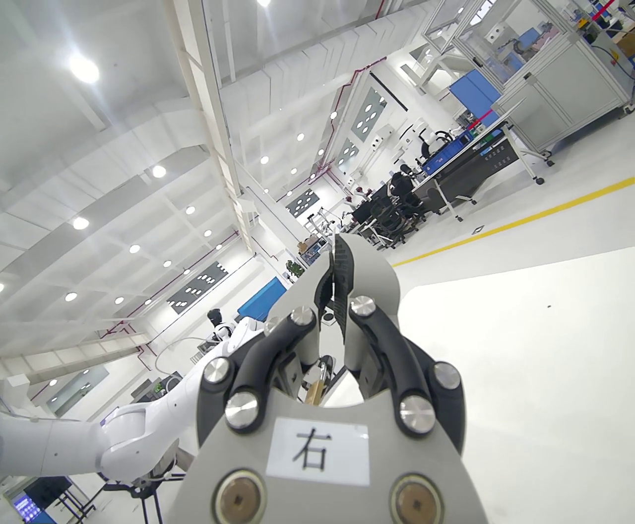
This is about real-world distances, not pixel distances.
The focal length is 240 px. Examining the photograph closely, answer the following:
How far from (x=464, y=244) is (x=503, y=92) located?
5.416 feet

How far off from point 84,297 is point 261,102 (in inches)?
192.81

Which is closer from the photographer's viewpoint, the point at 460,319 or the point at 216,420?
the point at 216,420

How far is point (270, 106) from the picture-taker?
388.6cm

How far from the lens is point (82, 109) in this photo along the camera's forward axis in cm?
232.5

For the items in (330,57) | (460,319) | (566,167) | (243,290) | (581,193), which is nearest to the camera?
(460,319)

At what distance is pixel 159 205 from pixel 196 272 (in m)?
2.740

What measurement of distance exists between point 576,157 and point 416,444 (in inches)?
123.63

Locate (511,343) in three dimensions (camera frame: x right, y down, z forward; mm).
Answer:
(264, 132, 323)

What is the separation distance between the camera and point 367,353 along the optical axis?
0.083 m

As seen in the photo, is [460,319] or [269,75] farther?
[269,75]

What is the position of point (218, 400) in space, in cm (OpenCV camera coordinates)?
(-2.9, 4.2, 6.4)

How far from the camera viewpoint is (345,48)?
385.9cm

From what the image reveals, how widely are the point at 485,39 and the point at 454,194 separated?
1765 millimetres

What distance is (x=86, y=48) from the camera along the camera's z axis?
2.015 metres

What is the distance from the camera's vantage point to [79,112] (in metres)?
2.330

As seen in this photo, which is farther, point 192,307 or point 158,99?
point 192,307

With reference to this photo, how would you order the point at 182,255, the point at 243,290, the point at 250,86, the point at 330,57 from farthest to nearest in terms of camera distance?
1. the point at 243,290
2. the point at 182,255
3. the point at 330,57
4. the point at 250,86

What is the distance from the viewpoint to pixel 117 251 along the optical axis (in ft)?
13.286

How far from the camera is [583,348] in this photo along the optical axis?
24.0cm

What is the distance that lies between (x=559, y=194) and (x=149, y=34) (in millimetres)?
4250

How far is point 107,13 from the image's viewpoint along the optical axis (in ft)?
6.334

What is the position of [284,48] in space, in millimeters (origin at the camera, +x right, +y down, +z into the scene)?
(-590, -3084, 3532)
